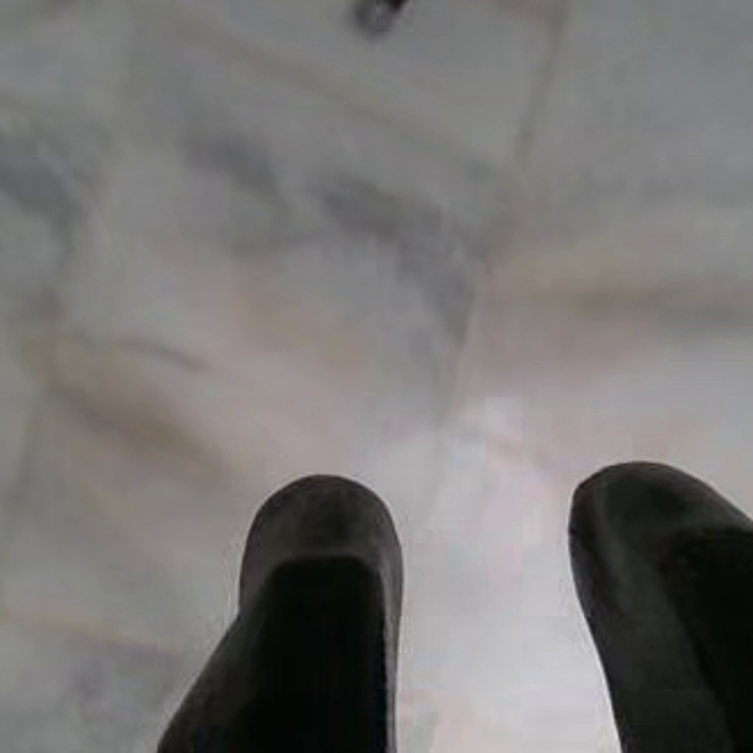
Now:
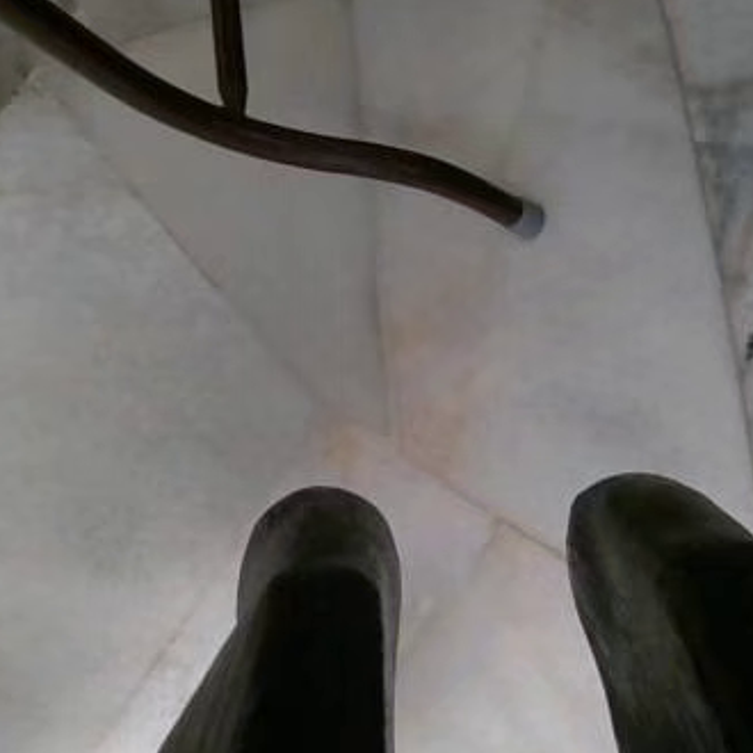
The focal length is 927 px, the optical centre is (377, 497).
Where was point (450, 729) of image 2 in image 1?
[403, 552]
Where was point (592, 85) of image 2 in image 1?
out of view
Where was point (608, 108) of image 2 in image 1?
out of view
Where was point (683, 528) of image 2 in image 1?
on the gripper
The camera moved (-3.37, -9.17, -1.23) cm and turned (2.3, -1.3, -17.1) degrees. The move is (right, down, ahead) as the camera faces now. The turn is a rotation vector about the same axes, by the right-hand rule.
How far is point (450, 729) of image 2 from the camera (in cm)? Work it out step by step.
Same point in image 1: (403, 552)
Lens distortion: small
Without the rotation = (403, 552) rotated by (-2.3, 1.3, 17.1) degrees = (401, 597)
Shift in y = 597 − 729 = -132 px
Pixels from centre = 597 − 497 = 100 px
Depth = (focal length × move down − pixels from centre × move ahead) ÷ shift = (927 × (-9.17) − 100 × (-1.23)) ÷ (-132) = (-8500.59 − (-123)) ÷ (-132) = -8377.59 ÷ (-132) = 63.5 cm
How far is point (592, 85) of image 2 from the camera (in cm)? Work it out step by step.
Same point in image 1: out of view, so can't triangulate
Depth ≈ 66.1 cm
